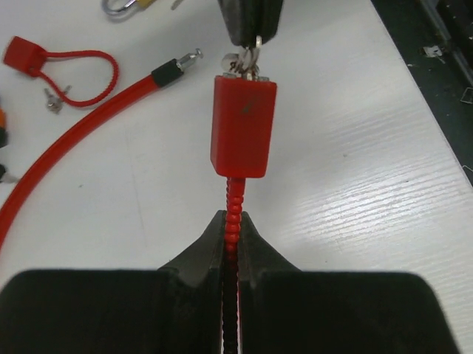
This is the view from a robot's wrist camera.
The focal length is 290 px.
the red lock located at column 244, row 102 width across:
1.8 centimeters
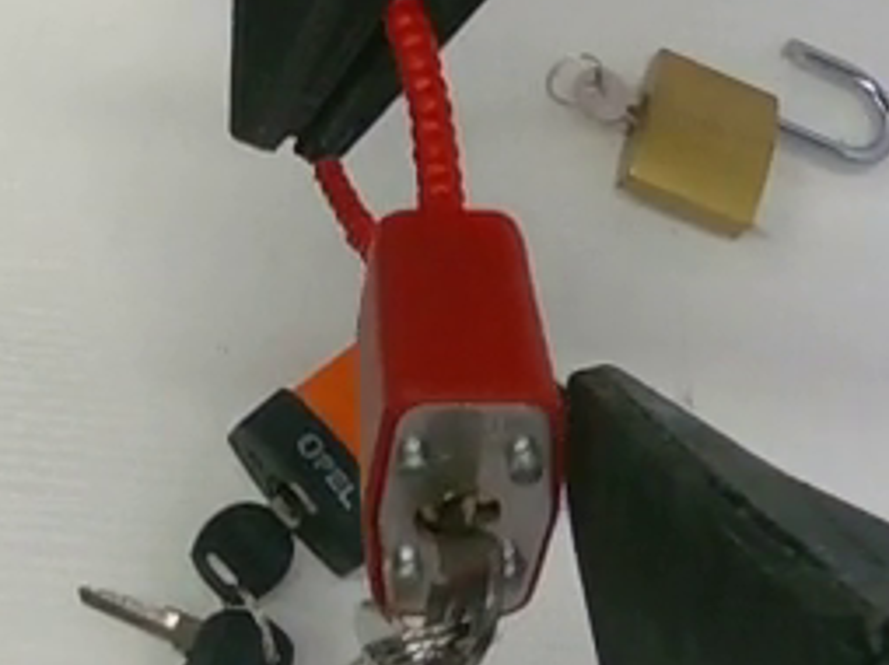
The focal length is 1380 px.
the key located at column 243, row 547 width across:
2.2 centimeters
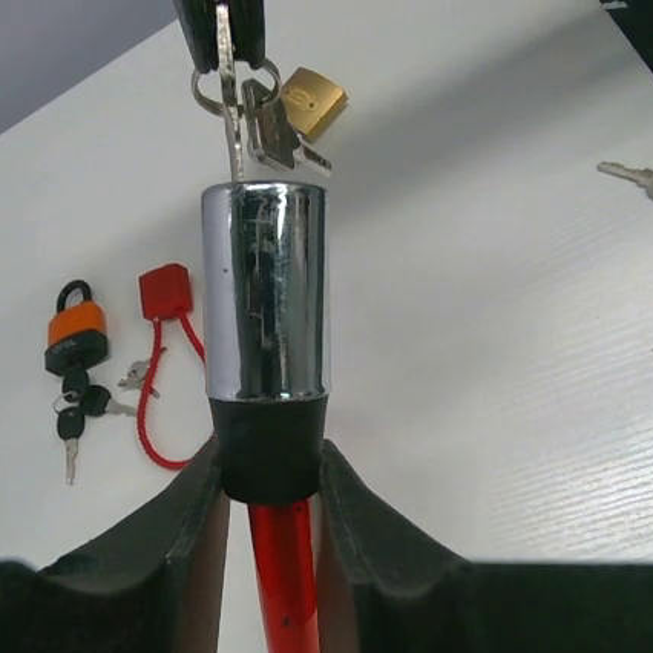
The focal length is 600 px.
the chrome cylinder located at column 265, row 307 width across:
2.2 centimeters
